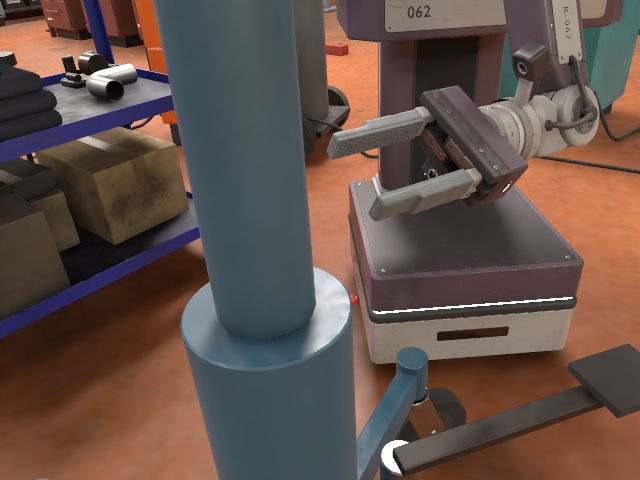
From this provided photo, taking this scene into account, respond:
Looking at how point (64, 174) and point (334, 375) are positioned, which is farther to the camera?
point (64, 174)

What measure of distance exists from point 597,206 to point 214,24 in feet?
5.382

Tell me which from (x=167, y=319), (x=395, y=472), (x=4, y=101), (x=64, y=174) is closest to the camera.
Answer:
(x=395, y=472)

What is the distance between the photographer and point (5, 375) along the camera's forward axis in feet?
3.660

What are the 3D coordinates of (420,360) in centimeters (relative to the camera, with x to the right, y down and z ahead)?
(15.0, 18.0, 77.1)

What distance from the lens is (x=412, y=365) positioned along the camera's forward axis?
76.3cm

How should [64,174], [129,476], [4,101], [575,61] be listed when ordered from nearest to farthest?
[575,61]
[129,476]
[4,101]
[64,174]

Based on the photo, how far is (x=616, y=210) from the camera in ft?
5.180

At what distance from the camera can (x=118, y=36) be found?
4479 mm

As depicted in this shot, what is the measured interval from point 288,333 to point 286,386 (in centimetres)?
3.5

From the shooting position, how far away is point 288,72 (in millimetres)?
274

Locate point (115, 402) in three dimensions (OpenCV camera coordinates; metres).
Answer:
(-0.408, 0.324, 1.032)

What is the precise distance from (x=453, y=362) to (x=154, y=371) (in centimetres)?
63.0

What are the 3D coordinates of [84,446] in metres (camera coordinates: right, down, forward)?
(-0.430, 0.377, 0.945)

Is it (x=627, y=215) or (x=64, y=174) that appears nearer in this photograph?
(x=64, y=174)

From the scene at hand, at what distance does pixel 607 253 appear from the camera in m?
1.382

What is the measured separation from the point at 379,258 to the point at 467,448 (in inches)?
20.89

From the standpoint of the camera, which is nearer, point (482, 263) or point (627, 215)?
point (482, 263)

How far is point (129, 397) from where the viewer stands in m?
1.041

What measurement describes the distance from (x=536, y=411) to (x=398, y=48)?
76.0cm

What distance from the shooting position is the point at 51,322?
49.81 inches

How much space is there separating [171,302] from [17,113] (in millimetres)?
547

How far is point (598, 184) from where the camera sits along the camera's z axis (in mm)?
1737
